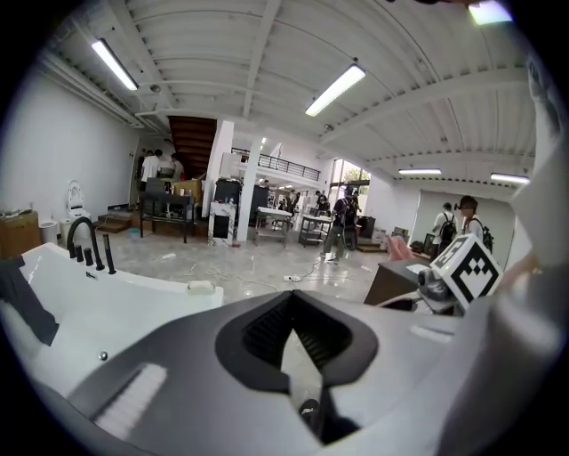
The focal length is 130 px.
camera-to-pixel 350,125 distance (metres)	2.0
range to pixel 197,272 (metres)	1.4
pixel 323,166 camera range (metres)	5.9
